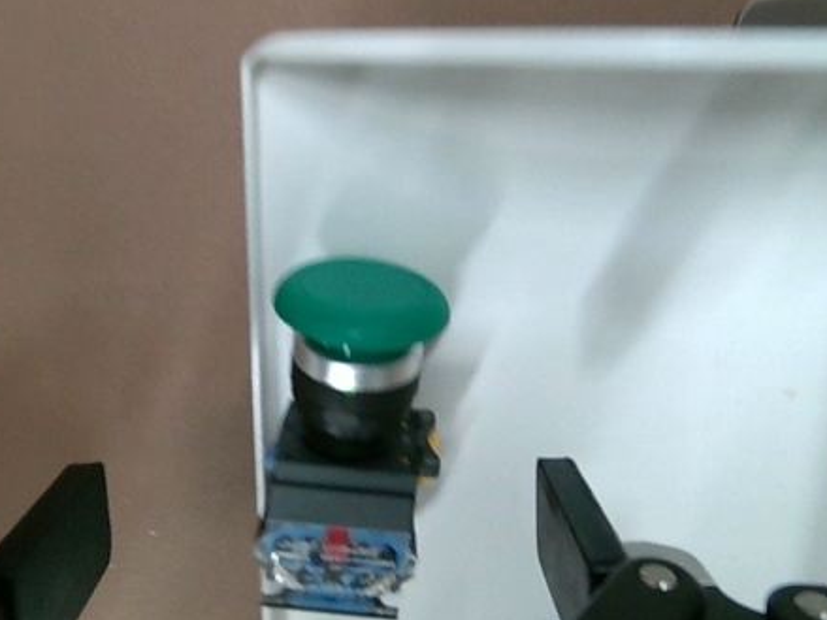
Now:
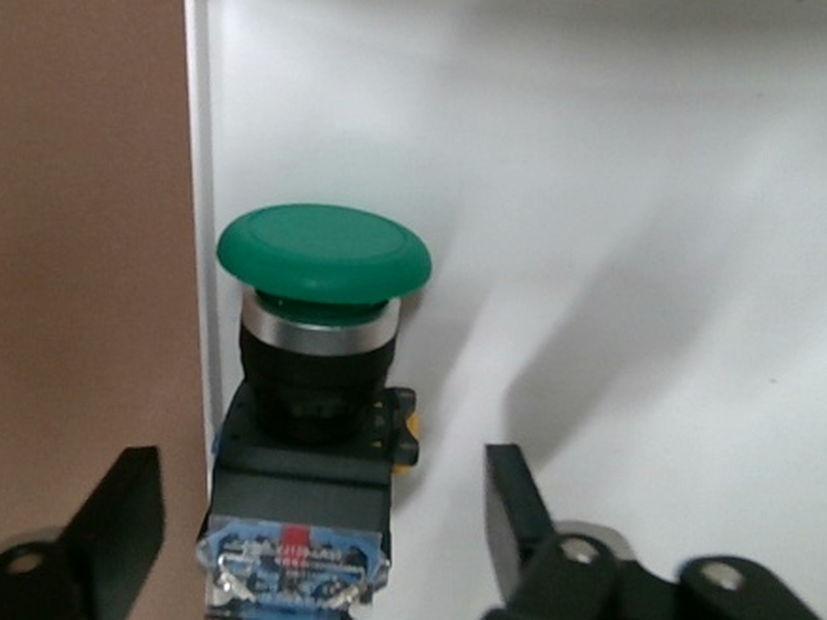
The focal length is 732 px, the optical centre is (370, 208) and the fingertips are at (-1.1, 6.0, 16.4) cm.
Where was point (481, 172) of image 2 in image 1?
[490, 225]
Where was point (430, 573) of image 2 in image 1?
[446, 565]
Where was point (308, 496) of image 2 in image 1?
[348, 503]
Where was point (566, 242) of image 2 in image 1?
[562, 284]
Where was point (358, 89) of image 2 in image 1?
[386, 156]
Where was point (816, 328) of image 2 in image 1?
[775, 357]
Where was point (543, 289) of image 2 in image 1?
[542, 326]
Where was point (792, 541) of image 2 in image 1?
[758, 527]
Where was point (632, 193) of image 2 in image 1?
[618, 242]
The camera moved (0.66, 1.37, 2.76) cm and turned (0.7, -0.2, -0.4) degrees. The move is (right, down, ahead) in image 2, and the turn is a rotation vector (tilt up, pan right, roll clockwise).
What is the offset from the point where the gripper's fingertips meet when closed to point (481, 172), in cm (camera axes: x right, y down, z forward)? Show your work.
Same point in image 1: (490, 225)
Lens distortion: small
With the camera's turn undone = (490, 225) rotated by (-0.7, 0.2, 0.4) degrees = (493, 235)
Disparity in y = 235 - 172 = 63 px
Pixels from centre = 235 - 208 = 27 px
Depth = (focal length * move down - pixels from centre * move ahead) / disparity = (732 * 1.37 - 27 * 2.76) / 63 = (1002.84 - 74.52) / 63 = 928.32 / 63 = 14.7 cm
Right of the camera = (x - centre x) * depth / focal length = (481 - 370) * 14.7 / 732 = 2.2 cm
Down from the camera = (y - centre y) * depth / focal length = (172 - 208) * 14.7 / 732 = -0.7 cm
Offset = (right, down, depth) - fingertips = (2.2, -0.7, 14.7) - (-1.1, 6.0, 16.4) = (3.3, -6.7, -1.7) cm
Between the fingers? no
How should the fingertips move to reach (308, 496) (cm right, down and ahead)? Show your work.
Same point in image 1: (348, 503)
Lens distortion: small
With the camera's turn undone = (348, 503) rotated by (-0.7, 0.2, 0.4) degrees = (348, 513)
Disparity in x = 348 - 308 = 40 px
Pixels from centre = 348 - 370 = -22 px
Depth = (focal length * move right - pixels from centre * move ahead) / disparity = (732 * 0.66 - (-22) * 2.76) / 40 = (483.12 - (-60.72)) / 40 = 543.84 / 40 = 13.6 cm
Right of the camera = (x - centre x) * depth / focal length = (308 - 370) * 13.6 / 732 = -1.2 cm
Down from the camera = (y - centre y) * depth / focal length = (496 - 208) * 13.6 / 732 = 5.4 cm
Offset = (right, down, depth) - fingertips = (-1.2, 5.4, 13.6) - (-1.1, 6.0, 16.4) = (-0.1, -0.6, -2.8) cm
Between the fingers? maybe
